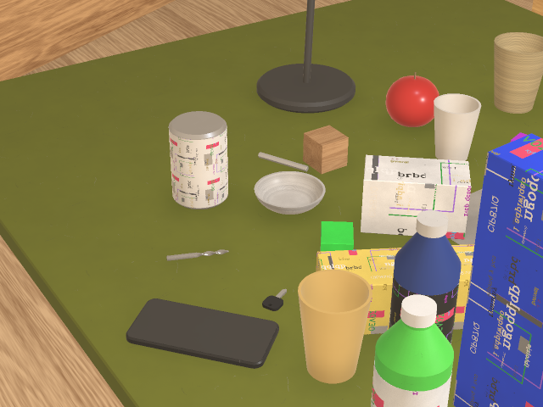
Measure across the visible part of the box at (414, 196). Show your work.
Actual size ≈ 12.7 cm
Edge pixels: (363, 193), (468, 200)
Size in pixels = √((468 - 363)² + (200 - 193)²) = 105 px
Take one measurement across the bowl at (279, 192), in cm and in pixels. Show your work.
Actual size ≈ 9.1 cm
Edge pixels: (254, 192), (324, 192)
Size in pixels = 324 - 254 = 70 px
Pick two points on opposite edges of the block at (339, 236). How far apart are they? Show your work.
Actual size ≈ 3.9 cm
Edge pixels: (321, 236), (353, 236)
Size in pixels = 353 - 321 = 32 px
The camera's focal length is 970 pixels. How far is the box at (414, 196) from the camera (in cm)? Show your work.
Distance = focal length · actual size / size in pixels = 970 · 12.7 / 105 = 117.3 cm
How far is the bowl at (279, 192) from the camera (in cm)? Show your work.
Distance = focal length · actual size / size in pixels = 970 · 9.1 / 70 = 126.1 cm
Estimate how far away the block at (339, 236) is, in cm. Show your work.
Distance = focal length · actual size / size in pixels = 970 · 3.9 / 32 = 118.2 cm
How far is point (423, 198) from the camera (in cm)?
118.5
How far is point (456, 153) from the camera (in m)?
1.36
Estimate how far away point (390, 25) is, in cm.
181.9
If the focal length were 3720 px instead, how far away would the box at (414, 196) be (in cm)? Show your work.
Distance = focal length · actual size / size in pixels = 3720 · 12.7 / 105 = 449.9 cm
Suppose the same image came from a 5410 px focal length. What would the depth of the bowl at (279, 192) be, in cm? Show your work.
Distance = focal length · actual size / size in pixels = 5410 · 9.1 / 70 = 703.3 cm
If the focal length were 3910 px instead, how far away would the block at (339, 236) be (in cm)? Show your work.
Distance = focal length · actual size / size in pixels = 3910 · 3.9 / 32 = 476.5 cm
